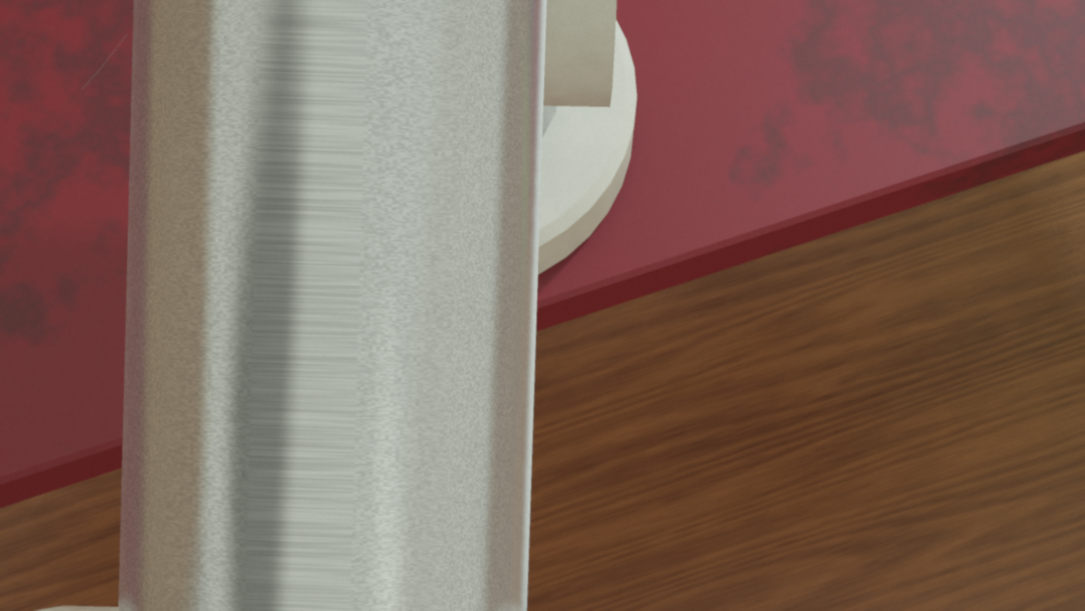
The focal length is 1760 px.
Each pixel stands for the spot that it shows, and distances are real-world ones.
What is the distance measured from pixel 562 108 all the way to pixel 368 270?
0.331 m

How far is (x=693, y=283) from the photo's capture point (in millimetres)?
1526

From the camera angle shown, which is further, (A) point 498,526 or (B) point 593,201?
(B) point 593,201

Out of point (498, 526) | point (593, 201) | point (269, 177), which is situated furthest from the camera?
point (593, 201)

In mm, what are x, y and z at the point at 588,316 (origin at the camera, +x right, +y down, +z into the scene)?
(40, 10, 1516)

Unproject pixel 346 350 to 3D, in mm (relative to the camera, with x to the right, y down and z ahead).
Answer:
(-34, 8, 302)

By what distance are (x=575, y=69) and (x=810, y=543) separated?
100.6cm

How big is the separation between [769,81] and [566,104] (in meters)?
0.160

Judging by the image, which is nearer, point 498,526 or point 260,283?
point 260,283

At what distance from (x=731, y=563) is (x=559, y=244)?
86.7 cm

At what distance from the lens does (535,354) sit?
150.5 centimetres

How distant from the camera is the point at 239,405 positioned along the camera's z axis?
11.94 inches

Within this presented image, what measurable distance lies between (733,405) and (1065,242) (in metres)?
0.330

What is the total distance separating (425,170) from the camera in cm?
30.6

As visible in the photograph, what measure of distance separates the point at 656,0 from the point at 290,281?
0.404 m

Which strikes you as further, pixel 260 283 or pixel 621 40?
pixel 621 40

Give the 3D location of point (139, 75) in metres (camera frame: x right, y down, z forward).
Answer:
(-0.073, -0.042, 0.319)

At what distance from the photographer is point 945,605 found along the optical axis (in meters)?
1.433

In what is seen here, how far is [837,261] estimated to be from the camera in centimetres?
153.2

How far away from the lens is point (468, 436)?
1.032ft

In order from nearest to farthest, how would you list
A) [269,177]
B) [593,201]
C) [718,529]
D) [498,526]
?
1. [269,177]
2. [498,526]
3. [593,201]
4. [718,529]

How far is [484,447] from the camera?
31.8 centimetres

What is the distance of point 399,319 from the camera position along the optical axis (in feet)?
1.001
